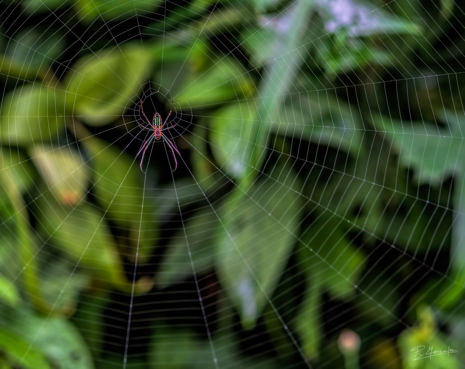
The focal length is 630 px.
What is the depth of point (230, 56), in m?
0.237
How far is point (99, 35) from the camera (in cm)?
23.8
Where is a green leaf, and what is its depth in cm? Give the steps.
Position in the image: (257, 242)
Opposite edges: (242, 323), (278, 165)
Span in the image = sqrt((278 - 242)^2 + (323 - 165)^2) = 162 px
Physical span: about 6.0 cm
Distance = focal length * physical span / span in the image = 630 * 6.0 / 162 = 23.3 cm
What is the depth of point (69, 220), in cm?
23.9
